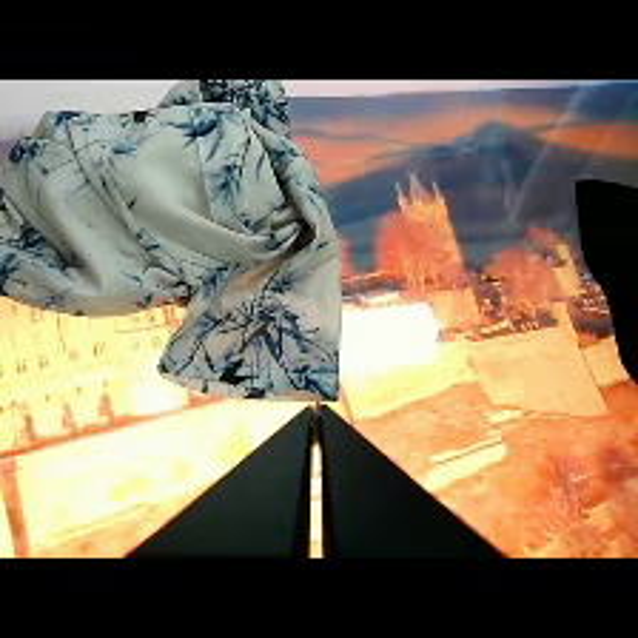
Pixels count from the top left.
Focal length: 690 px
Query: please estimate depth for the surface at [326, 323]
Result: Approximately 0.617 metres.
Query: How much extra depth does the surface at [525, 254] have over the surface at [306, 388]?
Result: Approximately 0.115 metres.
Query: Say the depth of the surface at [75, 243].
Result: Approximately 0.573 metres.
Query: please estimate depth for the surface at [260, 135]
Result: Approximately 0.611 metres.
